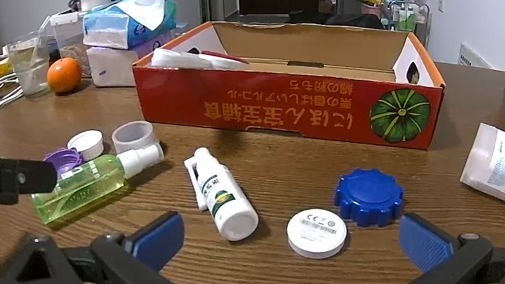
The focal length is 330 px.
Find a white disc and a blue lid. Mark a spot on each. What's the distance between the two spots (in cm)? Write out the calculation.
White disc: pixel (317, 233), depth ≈ 22.0 cm
Blue lid: pixel (370, 196), depth ≈ 24.0 cm
Offset across the image ≈ 4.6 cm
Depth offset = 24.0 - 22.0 = 2.0 cm
Total distance = √(offset across the image² + depth offset²) = √(4.6² + 2.0²) = 5.0 cm
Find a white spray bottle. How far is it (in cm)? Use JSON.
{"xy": [223, 194], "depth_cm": 22.5}
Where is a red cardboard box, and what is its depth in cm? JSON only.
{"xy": [292, 109], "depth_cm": 32.5}
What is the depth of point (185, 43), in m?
0.439
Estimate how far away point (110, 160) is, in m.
0.254
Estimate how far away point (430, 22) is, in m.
1.824
